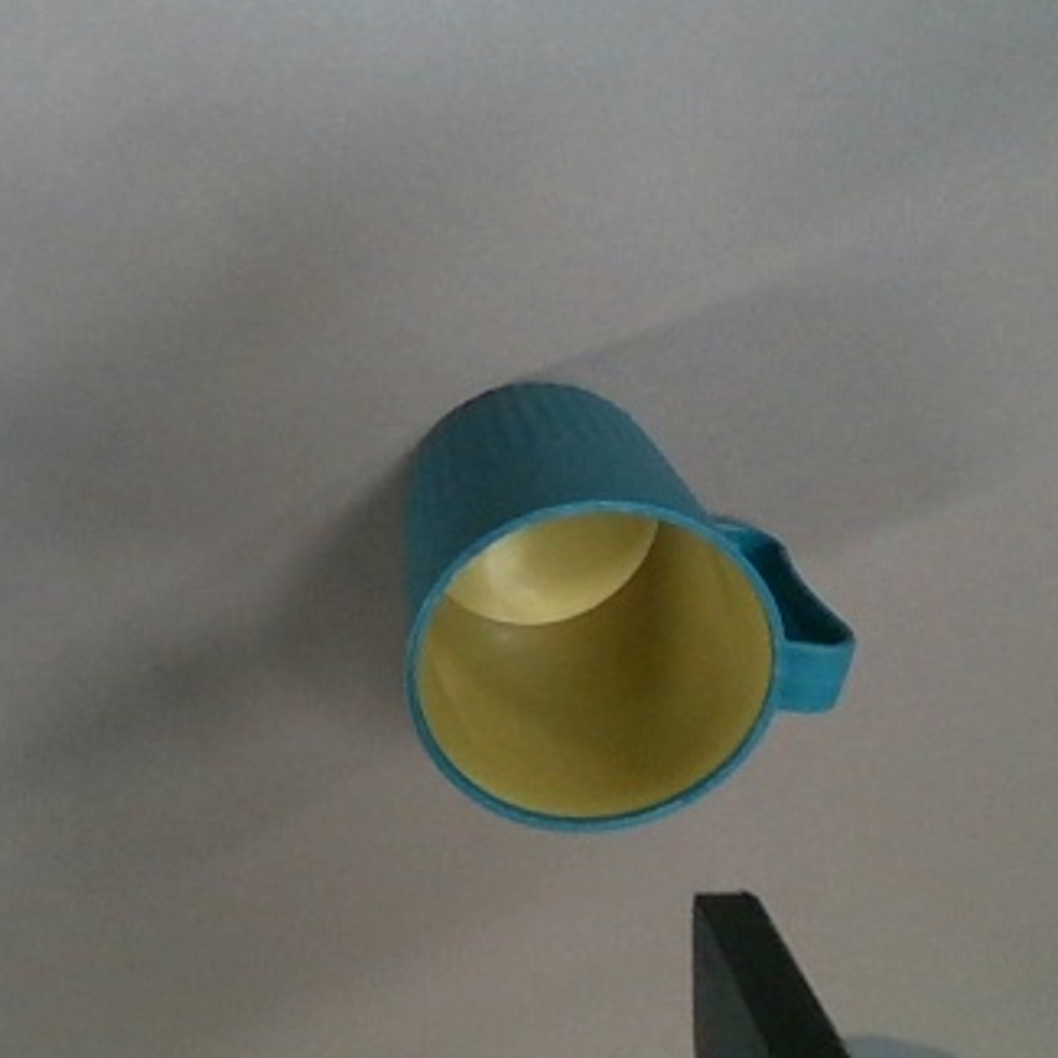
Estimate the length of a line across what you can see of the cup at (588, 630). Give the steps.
Physical span ≈ 11.5 cm
Edge pixels: (431, 438), (715, 785)
Span in the image = √((715 - 431)² + (785 - 438)²) = 448 px
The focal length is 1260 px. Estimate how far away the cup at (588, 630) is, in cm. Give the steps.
Depth = focal length · physical span / span in the image = 1260 · 11.5 / 448 = 32.3 cm
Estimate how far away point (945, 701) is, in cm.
39.4
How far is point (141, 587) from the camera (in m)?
0.368
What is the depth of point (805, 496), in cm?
36.7
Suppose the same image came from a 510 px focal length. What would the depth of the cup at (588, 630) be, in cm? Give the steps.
Depth = focal length · physical span / span in the image = 510 · 11.5 / 448 = 13.1 cm
